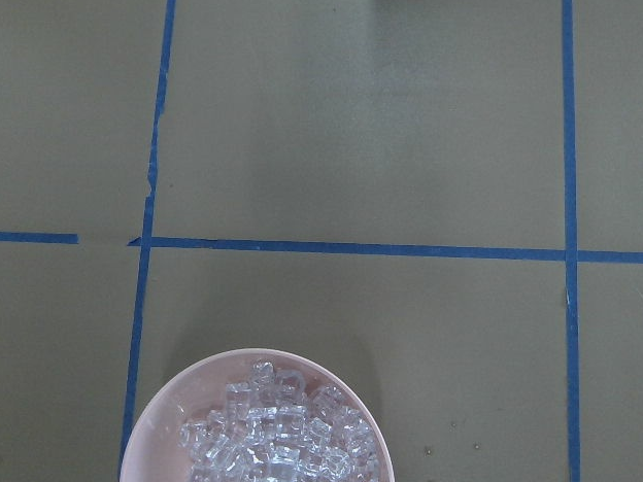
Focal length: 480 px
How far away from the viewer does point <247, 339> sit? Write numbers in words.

forty-five centimetres

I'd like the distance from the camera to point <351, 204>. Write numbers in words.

forty-six centimetres

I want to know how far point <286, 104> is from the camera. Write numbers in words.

forty-eight centimetres

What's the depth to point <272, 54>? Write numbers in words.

forty-nine centimetres

